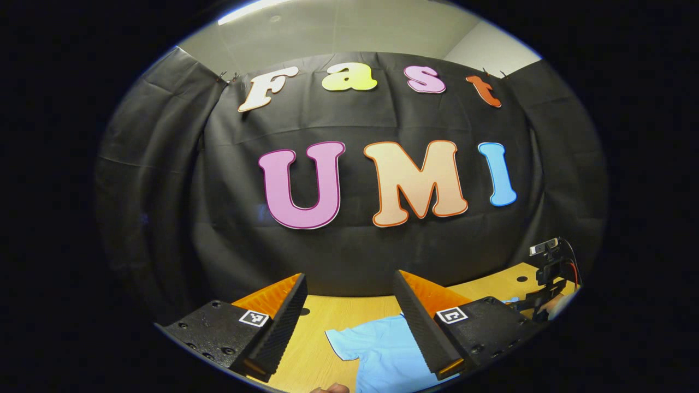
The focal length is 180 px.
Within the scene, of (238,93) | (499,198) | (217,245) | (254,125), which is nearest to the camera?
(499,198)

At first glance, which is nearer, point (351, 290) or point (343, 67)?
point (351, 290)

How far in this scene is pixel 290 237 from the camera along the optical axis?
1.761 feet

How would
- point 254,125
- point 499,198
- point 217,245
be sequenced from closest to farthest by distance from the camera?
point 499,198
point 217,245
point 254,125

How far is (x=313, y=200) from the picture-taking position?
0.535 meters

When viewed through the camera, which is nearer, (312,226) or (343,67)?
(312,226)

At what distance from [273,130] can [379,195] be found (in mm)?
494

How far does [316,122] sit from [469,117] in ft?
2.034

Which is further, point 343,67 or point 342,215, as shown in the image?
point 343,67

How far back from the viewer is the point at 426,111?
0.547m

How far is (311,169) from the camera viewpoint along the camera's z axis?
545 mm

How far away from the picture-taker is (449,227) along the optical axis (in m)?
0.494

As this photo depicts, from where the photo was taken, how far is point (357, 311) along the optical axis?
45.1cm

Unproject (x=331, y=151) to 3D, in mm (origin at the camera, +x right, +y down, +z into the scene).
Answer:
(-53, -168, 518)

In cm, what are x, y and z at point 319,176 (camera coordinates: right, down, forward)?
(-9.0, -7.9, 52.5)

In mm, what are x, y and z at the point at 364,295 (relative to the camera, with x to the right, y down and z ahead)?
(55, 391, 536)

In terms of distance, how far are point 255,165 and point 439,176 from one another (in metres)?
0.648

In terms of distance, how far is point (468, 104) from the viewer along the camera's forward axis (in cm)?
52.1

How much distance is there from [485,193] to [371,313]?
1.961 ft

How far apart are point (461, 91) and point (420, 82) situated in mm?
206

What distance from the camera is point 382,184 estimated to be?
516 mm

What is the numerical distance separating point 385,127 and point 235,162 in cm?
59.9

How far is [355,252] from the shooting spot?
523 mm
